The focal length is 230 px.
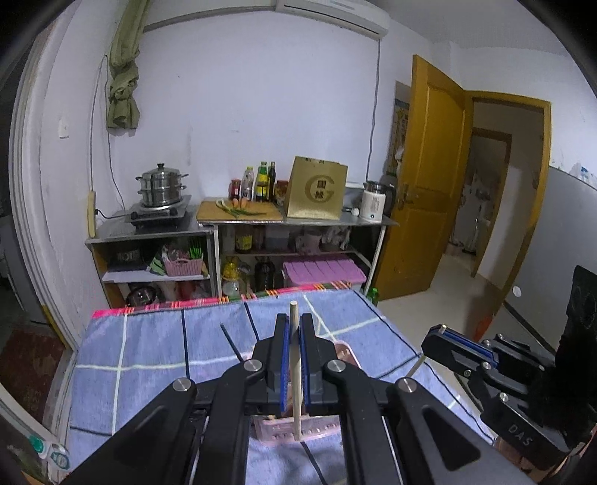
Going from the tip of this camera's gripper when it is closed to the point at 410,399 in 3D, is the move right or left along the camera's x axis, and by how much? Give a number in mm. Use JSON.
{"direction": "right", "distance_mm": 36}

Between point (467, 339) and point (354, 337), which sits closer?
point (467, 339)

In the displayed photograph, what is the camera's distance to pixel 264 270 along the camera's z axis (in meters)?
1.63

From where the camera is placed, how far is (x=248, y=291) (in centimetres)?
159.6

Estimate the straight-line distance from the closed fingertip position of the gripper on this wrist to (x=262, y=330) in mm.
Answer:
400

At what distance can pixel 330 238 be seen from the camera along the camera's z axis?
1637 mm

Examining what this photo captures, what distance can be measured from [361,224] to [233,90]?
46.35 inches

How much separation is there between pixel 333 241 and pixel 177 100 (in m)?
1.47

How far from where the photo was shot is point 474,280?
234.3 cm

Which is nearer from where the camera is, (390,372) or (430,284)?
(390,372)

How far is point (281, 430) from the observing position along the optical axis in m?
0.25

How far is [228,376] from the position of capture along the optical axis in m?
0.07

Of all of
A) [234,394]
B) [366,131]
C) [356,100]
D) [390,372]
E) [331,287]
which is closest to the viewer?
[234,394]

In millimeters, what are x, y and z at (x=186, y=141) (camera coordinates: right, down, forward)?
(-695, -756, 1192)

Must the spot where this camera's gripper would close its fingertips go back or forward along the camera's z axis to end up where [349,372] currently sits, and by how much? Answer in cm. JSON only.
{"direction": "back", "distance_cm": 5.6}

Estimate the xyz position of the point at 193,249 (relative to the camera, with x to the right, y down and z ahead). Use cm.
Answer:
(-53.1, -6.3, 111.0)

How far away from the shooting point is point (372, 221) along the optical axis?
1308mm

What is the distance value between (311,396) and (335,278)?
1.43 meters

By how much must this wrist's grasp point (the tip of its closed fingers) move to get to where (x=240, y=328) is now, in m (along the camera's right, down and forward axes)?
(-0.125, 0.118, 0.367)

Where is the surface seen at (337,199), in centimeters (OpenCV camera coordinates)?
(22.5, -33.3, 119.5)

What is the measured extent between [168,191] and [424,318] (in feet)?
6.61

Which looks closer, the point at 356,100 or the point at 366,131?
the point at 356,100

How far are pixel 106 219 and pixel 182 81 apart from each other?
0.98 m

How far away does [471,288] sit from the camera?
2153 millimetres

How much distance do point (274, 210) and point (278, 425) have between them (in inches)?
44.92

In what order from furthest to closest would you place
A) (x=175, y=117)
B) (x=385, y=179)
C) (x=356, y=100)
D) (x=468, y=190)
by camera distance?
(x=468, y=190), (x=385, y=179), (x=356, y=100), (x=175, y=117)

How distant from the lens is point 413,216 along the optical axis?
1491 millimetres
